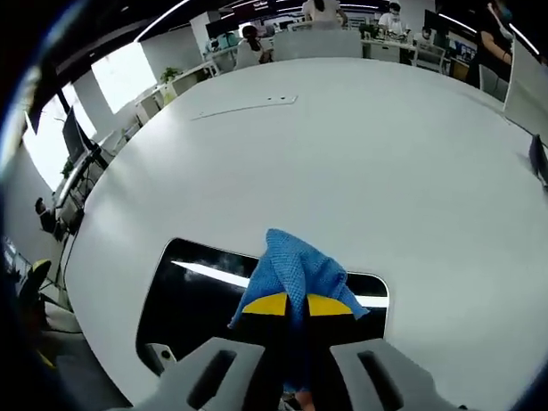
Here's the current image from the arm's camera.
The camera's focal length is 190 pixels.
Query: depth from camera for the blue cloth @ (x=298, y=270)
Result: 0.105 meters or so.
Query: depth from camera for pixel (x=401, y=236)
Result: 0.140 meters or so.
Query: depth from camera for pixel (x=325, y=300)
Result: 0.096 meters or so.
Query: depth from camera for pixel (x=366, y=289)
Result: 0.118 meters or so.
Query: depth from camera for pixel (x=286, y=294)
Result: 0.099 meters or so.
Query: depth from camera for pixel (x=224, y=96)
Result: 0.512 meters or so.
